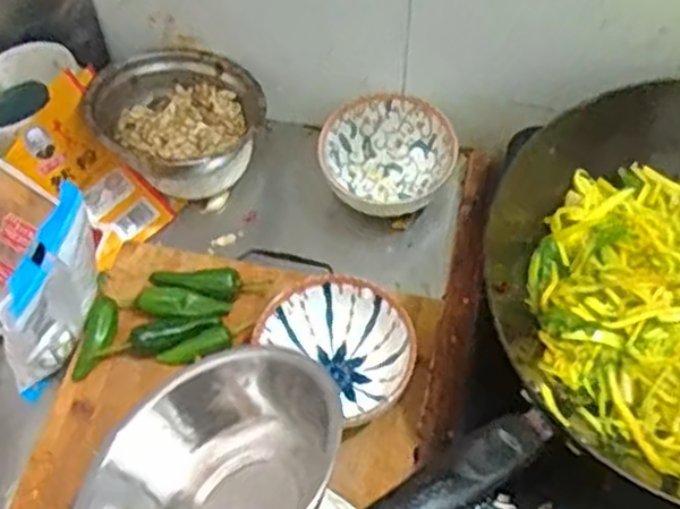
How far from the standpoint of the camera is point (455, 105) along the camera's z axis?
0.729 meters

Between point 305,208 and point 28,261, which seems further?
point 305,208

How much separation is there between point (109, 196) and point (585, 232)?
412 millimetres

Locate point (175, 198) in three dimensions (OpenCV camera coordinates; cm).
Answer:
(-15.2, -5.1, 75.6)

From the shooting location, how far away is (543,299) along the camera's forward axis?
0.567m

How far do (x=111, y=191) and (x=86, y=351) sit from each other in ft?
0.539

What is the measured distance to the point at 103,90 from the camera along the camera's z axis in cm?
71.3

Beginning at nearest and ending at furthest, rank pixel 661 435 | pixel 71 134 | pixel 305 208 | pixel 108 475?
pixel 108 475 < pixel 661 435 < pixel 71 134 < pixel 305 208

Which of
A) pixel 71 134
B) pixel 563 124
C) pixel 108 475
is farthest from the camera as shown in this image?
pixel 71 134

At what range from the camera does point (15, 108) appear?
0.750 m

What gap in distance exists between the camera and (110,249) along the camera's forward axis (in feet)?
2.379

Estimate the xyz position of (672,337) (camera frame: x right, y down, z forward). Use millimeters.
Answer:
(219, 55, 542)

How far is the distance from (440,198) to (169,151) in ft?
0.791

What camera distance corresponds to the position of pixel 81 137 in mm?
697

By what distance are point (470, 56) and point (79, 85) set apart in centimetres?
32.2

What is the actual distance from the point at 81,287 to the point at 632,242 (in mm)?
408

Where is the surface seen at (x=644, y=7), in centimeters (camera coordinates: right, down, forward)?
(22.3, -18.1, 61.7)

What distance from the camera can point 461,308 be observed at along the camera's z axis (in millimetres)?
677

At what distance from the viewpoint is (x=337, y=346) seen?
643mm

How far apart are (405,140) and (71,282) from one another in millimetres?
324

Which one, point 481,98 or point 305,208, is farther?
point 305,208

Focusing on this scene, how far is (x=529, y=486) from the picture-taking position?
53.7 cm

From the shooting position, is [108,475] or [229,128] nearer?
[108,475]
